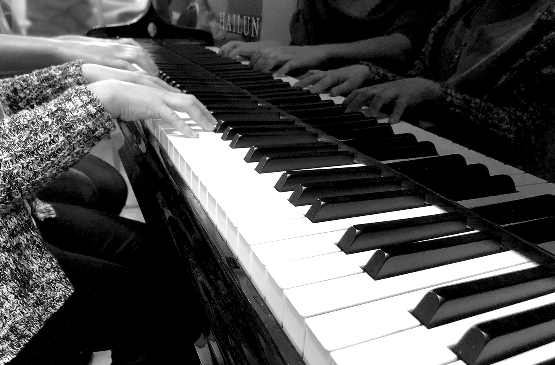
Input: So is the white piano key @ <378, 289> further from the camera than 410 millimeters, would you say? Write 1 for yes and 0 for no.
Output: 0
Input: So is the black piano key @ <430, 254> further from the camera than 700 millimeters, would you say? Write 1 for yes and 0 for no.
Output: 0
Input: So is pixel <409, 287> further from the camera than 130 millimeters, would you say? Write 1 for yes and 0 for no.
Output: 1
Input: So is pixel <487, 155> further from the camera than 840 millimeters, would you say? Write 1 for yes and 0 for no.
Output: 0
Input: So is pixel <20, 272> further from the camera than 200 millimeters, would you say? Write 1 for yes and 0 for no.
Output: 1
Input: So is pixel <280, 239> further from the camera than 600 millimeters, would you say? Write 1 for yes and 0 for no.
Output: 0
